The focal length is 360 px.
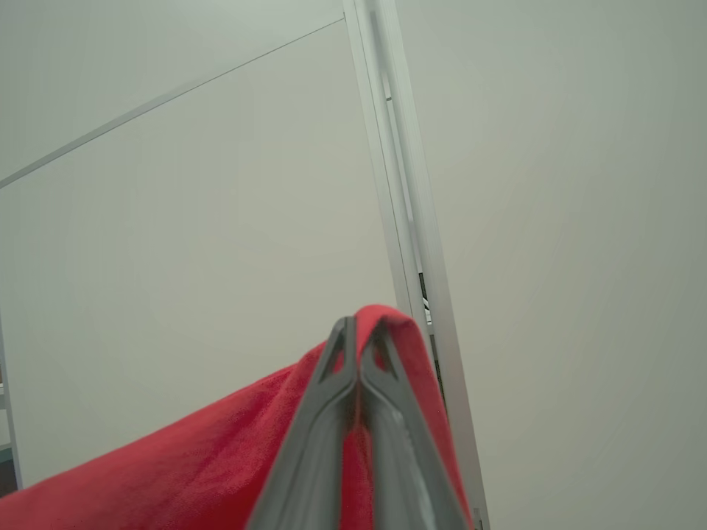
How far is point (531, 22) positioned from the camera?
48.3cm

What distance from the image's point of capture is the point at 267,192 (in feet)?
2.09

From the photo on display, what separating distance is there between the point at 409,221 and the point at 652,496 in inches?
17.69

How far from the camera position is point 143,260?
2.458 ft

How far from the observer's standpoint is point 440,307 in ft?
1.67

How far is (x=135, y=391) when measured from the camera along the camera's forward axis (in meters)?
0.74

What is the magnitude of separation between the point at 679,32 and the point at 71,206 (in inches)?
43.93

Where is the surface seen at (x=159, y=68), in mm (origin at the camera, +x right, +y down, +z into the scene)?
(-381, -383, 734)

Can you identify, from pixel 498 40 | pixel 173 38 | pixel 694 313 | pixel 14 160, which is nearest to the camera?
pixel 694 313

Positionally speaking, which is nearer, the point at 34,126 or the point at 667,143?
the point at 667,143

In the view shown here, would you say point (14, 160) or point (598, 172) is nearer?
point (598, 172)

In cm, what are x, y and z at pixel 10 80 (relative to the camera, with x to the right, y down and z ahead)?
(-81.2, -43.8, 86.0)

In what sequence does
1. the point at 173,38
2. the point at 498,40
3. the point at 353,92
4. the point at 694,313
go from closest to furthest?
the point at 694,313 < the point at 498,40 < the point at 353,92 < the point at 173,38

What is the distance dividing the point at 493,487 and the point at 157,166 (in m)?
0.82

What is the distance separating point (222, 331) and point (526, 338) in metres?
0.50

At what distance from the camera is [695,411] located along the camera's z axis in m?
0.38

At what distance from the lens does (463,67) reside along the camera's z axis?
20.35 inches

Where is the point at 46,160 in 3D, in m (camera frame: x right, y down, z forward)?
(-0.738, -0.251, 0.877)

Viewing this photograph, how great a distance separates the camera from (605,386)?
421 mm

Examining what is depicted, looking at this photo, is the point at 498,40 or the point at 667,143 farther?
the point at 498,40

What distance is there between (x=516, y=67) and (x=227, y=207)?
501 mm

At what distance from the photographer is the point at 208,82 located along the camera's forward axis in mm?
701

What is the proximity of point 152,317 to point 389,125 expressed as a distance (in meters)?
0.58
